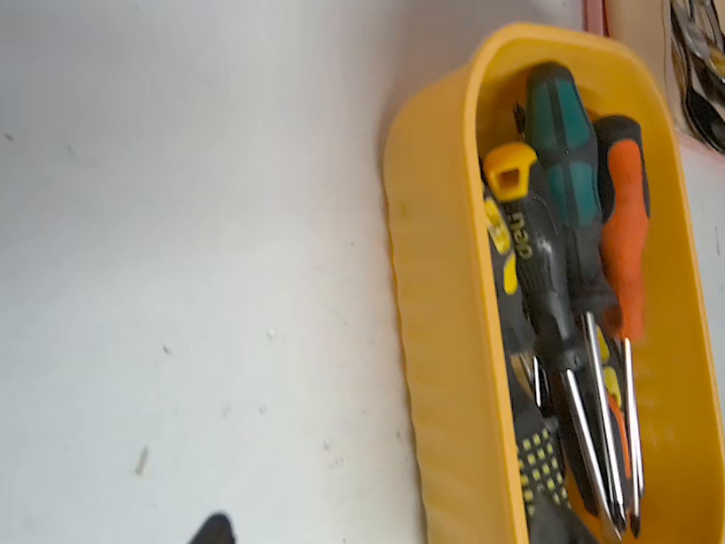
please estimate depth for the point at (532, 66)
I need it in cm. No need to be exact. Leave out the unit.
26
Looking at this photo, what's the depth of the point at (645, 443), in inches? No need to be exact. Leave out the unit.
12
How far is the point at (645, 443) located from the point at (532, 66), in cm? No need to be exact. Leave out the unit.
18
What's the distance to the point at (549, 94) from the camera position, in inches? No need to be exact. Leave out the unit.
10
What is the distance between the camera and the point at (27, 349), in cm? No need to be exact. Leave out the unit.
18
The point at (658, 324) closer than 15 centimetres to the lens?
No
